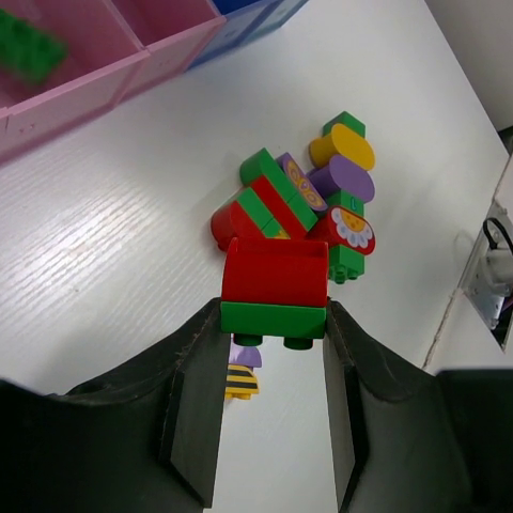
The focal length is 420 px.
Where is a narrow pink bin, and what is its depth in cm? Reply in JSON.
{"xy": [2, 117], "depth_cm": 19.7}
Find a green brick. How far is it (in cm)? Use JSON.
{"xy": [242, 317], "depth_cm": 12.7}
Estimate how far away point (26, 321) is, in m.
0.251
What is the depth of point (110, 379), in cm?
7.8
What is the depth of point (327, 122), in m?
0.456
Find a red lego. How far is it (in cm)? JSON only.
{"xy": [267, 271], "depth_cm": 13.0}
